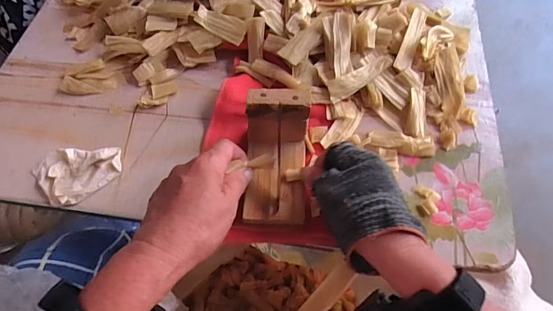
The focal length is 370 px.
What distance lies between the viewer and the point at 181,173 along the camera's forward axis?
299 mm

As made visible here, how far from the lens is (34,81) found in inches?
17.84

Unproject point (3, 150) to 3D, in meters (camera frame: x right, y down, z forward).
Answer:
(-0.297, -0.006, 0.407)

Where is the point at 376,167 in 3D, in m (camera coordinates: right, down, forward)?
(0.084, 0.010, 0.315)

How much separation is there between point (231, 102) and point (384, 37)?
20.1cm

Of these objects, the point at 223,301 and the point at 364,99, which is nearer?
the point at 364,99

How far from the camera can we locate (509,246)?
36.2cm

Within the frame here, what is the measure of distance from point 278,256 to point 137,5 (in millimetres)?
375

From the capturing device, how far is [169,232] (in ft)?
0.866

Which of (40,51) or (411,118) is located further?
(40,51)

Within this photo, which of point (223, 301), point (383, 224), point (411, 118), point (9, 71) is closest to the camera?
point (383, 224)

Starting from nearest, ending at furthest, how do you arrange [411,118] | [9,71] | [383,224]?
[383,224] < [411,118] < [9,71]

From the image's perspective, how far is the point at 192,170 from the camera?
29.8 cm

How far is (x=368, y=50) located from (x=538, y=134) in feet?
2.455

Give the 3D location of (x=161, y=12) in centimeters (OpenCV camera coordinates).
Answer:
(-14.3, -17.7, 46.4)

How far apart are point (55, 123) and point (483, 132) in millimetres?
486

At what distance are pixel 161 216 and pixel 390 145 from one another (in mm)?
249

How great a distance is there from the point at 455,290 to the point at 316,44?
29.7cm

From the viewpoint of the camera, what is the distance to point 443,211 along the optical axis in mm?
377

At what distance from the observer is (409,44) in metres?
0.446

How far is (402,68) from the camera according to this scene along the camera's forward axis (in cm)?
43.8

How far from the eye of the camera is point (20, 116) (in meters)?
0.428

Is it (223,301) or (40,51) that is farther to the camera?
(223,301)
